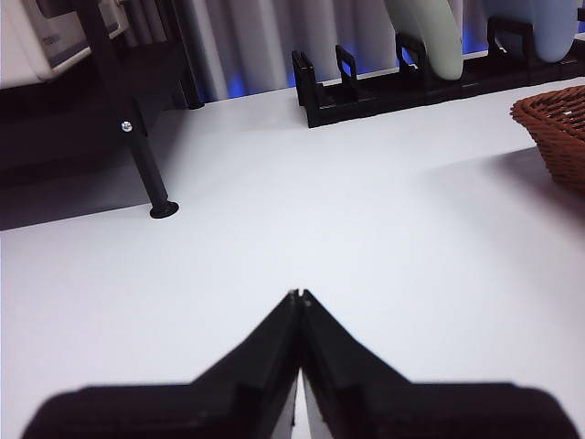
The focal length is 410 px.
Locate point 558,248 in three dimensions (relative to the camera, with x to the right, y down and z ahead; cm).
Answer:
(18.1, 2.0, 29.2)

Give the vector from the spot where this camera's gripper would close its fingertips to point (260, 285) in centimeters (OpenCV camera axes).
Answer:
(-2.9, 2.2, 17.4)

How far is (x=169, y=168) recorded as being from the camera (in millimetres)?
510

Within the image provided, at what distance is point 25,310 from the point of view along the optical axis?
1.057ft

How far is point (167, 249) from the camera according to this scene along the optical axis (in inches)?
14.31

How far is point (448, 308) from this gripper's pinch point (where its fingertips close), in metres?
0.162

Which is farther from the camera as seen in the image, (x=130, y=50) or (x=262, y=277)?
(x=130, y=50)

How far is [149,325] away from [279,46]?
0.570m

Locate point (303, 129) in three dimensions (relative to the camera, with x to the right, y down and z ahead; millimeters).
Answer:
(5, -122, 557)

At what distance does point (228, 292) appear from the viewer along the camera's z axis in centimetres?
30.6

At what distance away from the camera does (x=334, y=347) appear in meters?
0.092

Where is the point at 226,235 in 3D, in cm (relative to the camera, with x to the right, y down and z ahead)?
(-6.5, 1.4, 36.9)

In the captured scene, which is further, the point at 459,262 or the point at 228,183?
the point at 228,183

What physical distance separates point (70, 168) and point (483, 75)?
568mm

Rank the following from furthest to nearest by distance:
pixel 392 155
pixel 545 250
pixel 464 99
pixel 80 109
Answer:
pixel 464 99 > pixel 392 155 > pixel 80 109 > pixel 545 250

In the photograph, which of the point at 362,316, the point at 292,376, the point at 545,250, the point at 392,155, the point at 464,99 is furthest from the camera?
the point at 464,99

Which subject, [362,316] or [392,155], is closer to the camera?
[362,316]

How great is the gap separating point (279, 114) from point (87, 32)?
335 mm

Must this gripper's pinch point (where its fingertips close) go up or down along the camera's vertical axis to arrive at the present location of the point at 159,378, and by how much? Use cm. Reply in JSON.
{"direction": "down", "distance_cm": 6.9}

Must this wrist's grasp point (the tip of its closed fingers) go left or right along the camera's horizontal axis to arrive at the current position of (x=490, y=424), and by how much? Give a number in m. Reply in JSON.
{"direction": "right", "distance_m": 0.024}

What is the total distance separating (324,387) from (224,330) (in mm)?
204

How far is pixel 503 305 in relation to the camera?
258mm

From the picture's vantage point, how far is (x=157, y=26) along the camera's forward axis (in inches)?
26.33

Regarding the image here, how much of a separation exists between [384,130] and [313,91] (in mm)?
116

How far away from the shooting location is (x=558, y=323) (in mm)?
242

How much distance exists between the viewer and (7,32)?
317mm

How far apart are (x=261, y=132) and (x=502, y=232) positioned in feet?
1.150
